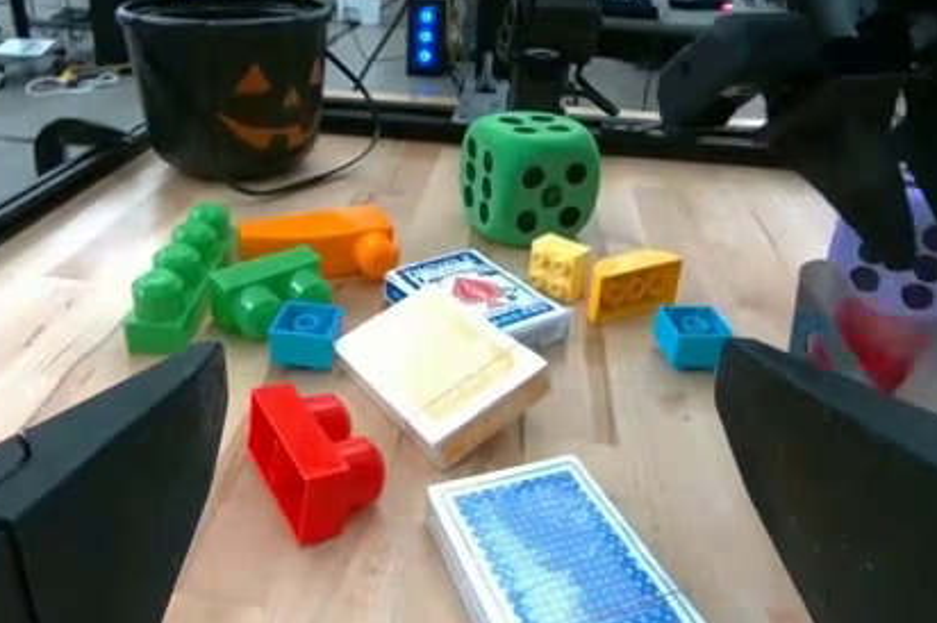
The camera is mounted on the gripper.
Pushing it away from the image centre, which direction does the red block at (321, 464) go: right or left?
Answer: Left.
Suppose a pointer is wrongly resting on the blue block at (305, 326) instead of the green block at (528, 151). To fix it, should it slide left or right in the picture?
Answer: Right.
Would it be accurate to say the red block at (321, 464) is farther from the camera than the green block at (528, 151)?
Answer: No.
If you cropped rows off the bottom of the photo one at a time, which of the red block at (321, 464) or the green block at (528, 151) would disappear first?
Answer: The red block.
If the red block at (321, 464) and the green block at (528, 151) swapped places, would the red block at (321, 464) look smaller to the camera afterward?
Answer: Yes.
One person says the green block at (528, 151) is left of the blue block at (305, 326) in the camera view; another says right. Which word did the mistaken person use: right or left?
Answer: Left.
